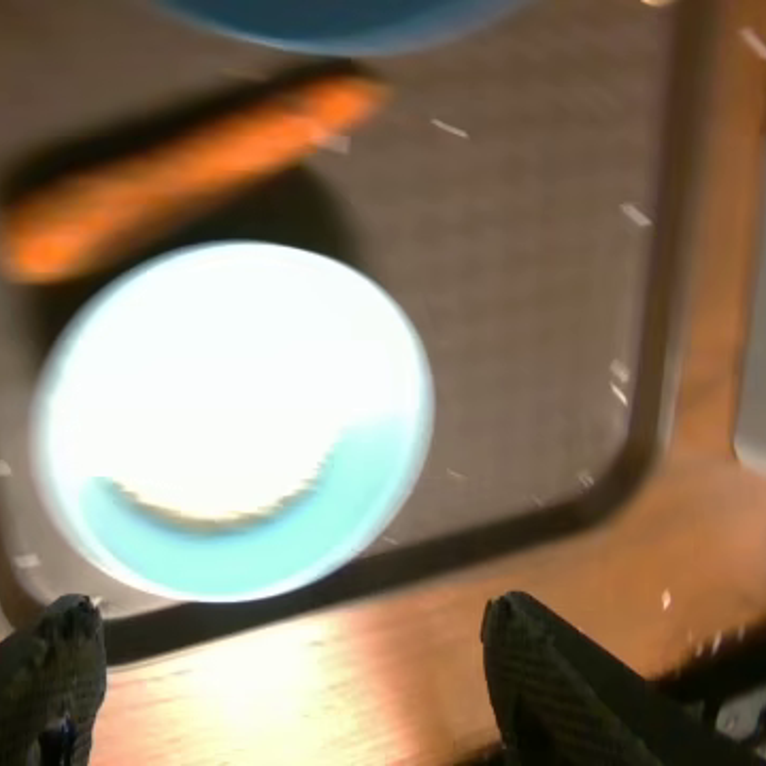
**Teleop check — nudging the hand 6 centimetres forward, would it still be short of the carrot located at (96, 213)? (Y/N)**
Y

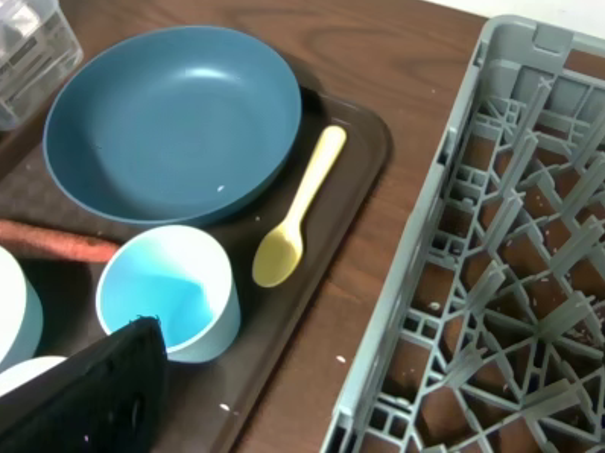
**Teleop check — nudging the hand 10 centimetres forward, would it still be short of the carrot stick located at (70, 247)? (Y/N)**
Y

